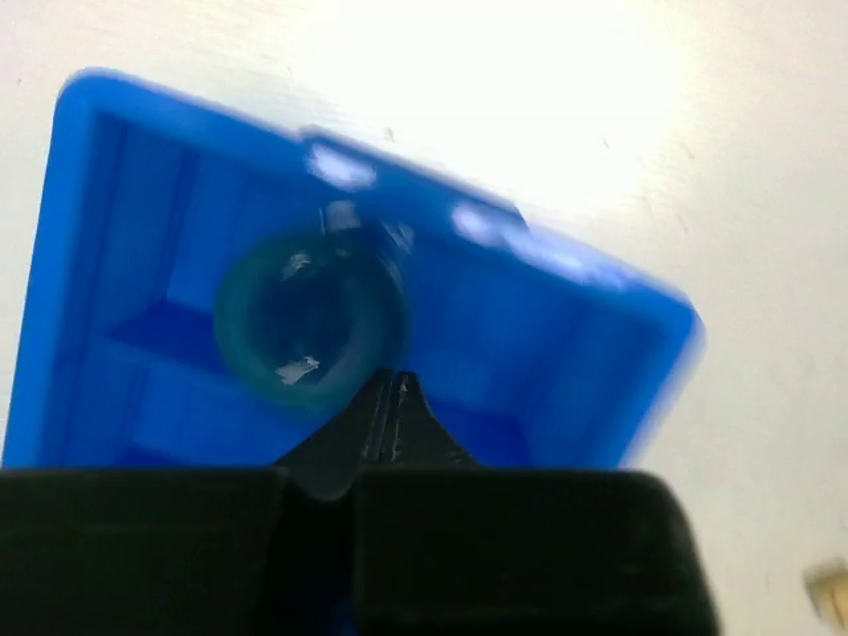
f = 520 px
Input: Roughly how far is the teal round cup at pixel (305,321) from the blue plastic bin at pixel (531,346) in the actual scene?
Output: Approx. 127 millimetres
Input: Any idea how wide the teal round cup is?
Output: Approx. 59 millimetres
